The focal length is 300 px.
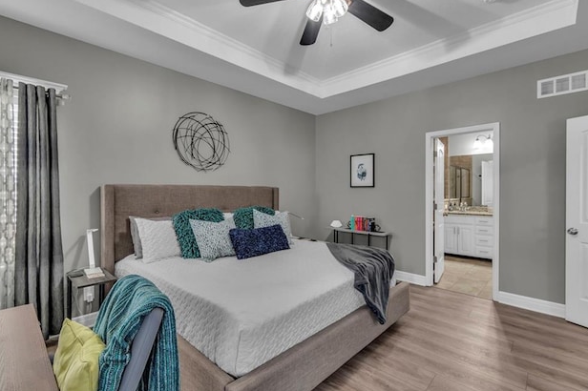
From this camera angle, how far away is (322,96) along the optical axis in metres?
4.41

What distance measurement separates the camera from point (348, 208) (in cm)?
489

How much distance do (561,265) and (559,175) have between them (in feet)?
3.05

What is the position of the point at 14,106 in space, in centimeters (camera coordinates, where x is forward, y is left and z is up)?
(241, 224, 72)

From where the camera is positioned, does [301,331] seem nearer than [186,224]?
Yes

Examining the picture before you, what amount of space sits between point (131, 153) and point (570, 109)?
4.54m

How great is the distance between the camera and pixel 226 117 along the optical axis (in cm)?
397

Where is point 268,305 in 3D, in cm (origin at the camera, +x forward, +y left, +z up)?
(173, 15, -64)

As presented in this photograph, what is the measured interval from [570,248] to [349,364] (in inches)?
98.9

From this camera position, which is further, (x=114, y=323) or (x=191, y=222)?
(x=191, y=222)

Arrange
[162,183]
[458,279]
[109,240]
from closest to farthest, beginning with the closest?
[109,240]
[162,183]
[458,279]

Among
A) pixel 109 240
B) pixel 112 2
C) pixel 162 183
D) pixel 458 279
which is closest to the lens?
pixel 112 2

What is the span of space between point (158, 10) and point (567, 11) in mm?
3545

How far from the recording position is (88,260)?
9.39 ft

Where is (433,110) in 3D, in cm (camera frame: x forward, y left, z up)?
(395, -187, 114)

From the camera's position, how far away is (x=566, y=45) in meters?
2.84

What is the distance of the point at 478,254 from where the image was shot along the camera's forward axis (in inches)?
215

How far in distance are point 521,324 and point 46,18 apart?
506 cm

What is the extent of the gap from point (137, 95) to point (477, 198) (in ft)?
21.1

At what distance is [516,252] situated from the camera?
3.34 meters

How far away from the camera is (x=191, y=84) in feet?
11.8

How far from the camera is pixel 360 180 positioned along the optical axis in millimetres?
4703
